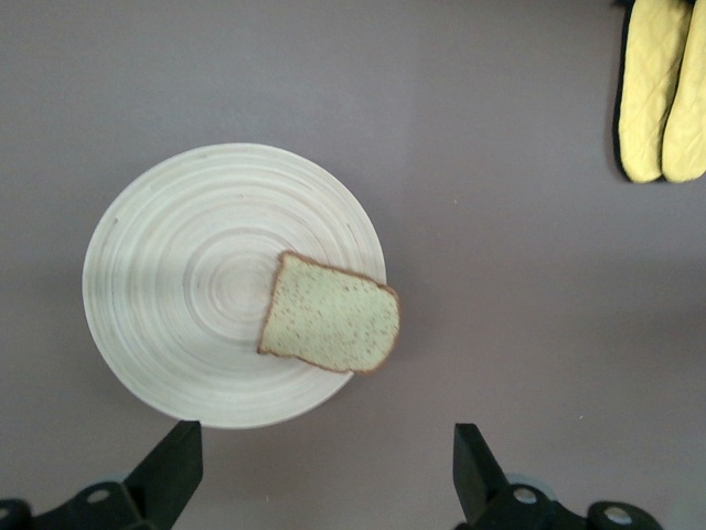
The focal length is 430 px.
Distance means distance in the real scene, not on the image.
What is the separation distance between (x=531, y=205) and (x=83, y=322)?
0.534 meters

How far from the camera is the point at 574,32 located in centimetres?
51.1

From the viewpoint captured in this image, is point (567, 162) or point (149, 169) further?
point (567, 162)

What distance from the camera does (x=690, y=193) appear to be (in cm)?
59.6

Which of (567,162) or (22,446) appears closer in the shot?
(22,446)

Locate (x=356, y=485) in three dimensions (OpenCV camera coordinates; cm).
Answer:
(0.1, 28.1, 55.4)

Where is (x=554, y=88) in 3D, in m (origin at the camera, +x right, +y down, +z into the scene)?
(0.242, -0.221, 0.519)

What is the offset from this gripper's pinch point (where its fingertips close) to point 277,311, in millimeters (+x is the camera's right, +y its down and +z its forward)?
(-74, -17, 295)

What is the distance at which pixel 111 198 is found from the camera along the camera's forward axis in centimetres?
42.8

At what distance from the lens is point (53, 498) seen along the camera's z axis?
0.465 m

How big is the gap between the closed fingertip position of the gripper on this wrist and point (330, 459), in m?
0.415

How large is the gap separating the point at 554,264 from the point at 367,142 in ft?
0.971

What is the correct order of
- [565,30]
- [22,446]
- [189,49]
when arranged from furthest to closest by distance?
[565,30] > [22,446] > [189,49]

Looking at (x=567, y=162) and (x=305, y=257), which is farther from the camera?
(x=567, y=162)

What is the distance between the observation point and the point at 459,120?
0.497 metres

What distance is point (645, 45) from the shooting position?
1.703ft

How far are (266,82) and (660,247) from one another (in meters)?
0.572

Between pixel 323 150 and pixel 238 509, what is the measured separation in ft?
1.449

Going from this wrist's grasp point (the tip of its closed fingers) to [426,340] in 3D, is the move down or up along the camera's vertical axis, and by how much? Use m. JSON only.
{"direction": "down", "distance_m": 0.027}

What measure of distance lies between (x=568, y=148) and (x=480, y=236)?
16.1 centimetres

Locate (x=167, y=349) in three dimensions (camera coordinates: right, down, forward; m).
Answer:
(-0.199, 0.084, 0.448)

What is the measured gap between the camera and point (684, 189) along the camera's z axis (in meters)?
0.593

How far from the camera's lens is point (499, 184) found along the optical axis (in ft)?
1.721

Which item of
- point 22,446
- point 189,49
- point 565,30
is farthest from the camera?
point 565,30

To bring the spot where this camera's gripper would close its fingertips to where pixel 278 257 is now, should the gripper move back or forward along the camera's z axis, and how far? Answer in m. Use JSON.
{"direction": "forward", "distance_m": 0.294}

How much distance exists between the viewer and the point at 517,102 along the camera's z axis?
0.510 m

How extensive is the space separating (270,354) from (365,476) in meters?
0.217
